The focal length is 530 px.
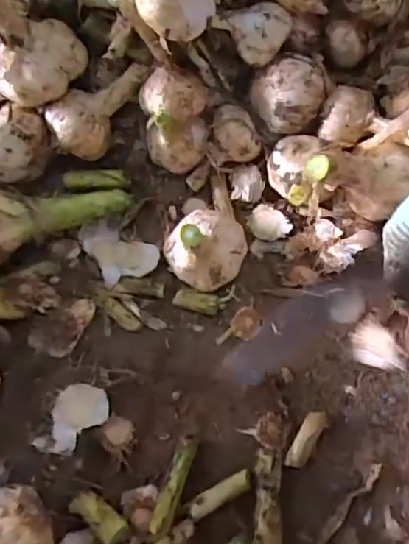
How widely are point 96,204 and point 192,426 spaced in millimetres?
176

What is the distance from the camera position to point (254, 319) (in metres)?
0.401

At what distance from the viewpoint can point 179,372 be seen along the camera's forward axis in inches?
15.76

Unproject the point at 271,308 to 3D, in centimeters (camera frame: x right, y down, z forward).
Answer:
(5.1, 2.6, 40.2)

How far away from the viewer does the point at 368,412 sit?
38.0cm

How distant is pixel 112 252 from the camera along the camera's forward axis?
1.348 ft

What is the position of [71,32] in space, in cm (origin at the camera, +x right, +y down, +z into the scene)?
(-9.7, -17.5, 37.9)

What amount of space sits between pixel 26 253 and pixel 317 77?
25.3 cm

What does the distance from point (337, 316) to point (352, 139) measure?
135mm

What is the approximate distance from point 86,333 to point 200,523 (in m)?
0.149

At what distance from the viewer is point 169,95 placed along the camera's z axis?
1.216 feet

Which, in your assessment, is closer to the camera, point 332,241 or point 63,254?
point 332,241

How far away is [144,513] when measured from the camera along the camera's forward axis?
14.80 inches

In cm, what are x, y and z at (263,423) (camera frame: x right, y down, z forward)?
(4.3, 10.4, 38.2)

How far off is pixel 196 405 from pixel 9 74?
0.265 metres

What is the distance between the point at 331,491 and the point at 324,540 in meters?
0.029

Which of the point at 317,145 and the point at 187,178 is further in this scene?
the point at 187,178

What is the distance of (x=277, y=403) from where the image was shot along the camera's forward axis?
1.262ft

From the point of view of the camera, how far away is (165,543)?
362 mm

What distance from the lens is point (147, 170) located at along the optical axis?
0.422 m
